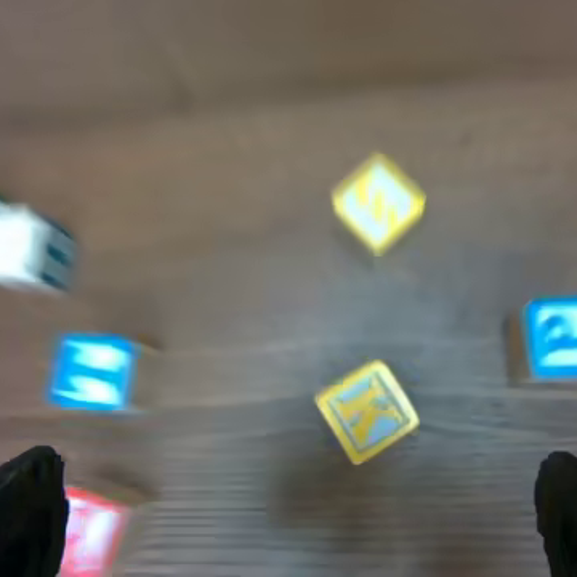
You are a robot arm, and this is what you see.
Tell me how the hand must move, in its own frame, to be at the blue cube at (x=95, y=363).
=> 9.1 cm left, 4.8 cm down, 11.1 cm forward
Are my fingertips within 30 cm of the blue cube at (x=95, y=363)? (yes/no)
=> yes
